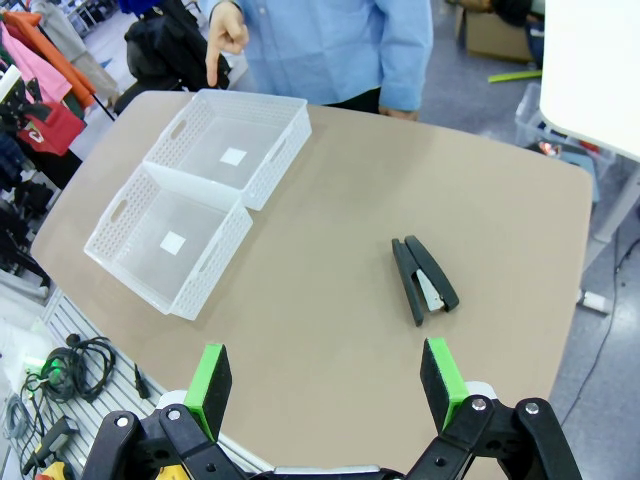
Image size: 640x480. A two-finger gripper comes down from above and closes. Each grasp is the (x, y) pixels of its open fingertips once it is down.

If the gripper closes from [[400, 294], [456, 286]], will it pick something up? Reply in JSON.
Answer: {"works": true}

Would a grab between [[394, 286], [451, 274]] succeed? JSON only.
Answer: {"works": true}

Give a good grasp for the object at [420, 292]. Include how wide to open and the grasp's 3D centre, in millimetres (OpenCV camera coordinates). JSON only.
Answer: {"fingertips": [[396, 288], [449, 271]], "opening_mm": 75, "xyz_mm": [138, 45, 474]}

